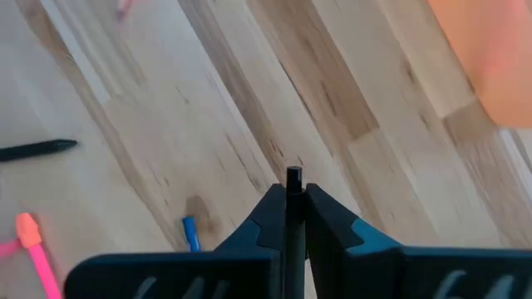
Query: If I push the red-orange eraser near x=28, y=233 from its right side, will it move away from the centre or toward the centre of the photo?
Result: Away from the centre.
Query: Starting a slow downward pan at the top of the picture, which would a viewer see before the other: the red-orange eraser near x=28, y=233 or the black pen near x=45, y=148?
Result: The black pen.
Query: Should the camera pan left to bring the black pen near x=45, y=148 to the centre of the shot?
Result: Yes.
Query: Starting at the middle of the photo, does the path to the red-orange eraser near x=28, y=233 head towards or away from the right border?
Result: Away from.
